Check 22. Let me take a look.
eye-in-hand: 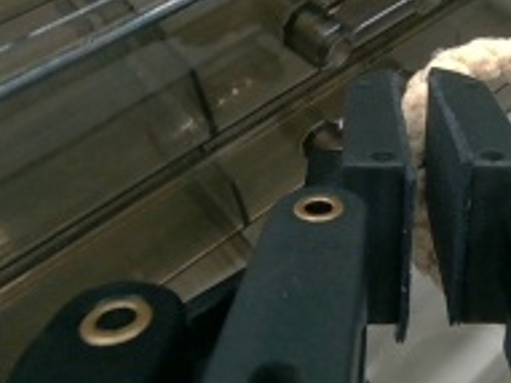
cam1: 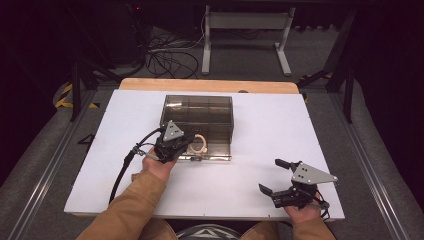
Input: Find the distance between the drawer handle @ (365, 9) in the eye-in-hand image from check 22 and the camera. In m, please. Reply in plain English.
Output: In camera coordinates, the drawer handle @ (365, 9) in the eye-in-hand image from check 22 has a depth of 0.112 metres.
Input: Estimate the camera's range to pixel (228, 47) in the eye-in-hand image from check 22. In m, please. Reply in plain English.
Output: Judging by eye, pixel (228, 47) in the eye-in-hand image from check 22 is 0.106 metres from the camera.
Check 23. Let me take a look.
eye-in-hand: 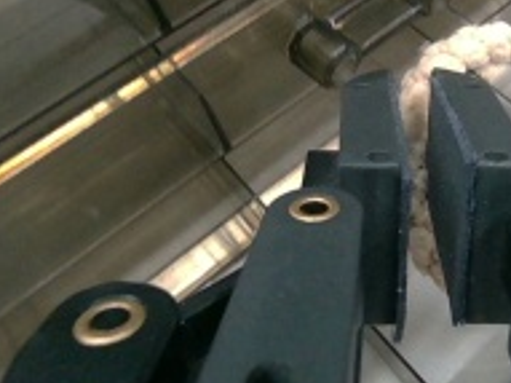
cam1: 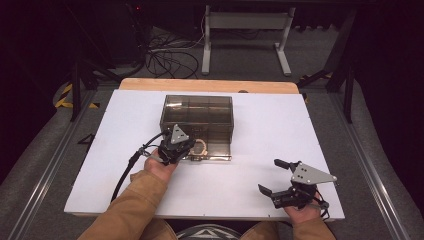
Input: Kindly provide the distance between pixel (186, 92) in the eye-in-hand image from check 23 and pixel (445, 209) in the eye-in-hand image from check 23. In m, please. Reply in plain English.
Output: The actual distance between pixel (186, 92) in the eye-in-hand image from check 23 and pixel (445, 209) in the eye-in-hand image from check 23 is close to 0.049 metres.
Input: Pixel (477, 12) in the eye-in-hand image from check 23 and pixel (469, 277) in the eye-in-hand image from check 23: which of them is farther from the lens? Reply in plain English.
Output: Looking at pixel (477, 12) in the eye-in-hand image from check 23 and pixel (469, 277) in the eye-in-hand image from check 23, the one further back is pixel (477, 12) in the eye-in-hand image from check 23.
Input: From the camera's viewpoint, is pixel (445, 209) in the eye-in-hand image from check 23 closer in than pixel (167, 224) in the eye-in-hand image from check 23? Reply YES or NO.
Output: YES.
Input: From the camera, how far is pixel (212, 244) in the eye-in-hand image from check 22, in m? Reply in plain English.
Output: From the lens, pixel (212, 244) in the eye-in-hand image from check 22 is about 0.141 metres away.
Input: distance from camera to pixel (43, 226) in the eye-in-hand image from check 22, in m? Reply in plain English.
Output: The picture puts pixel (43, 226) in the eye-in-hand image from check 22 at a depth of 0.109 metres.
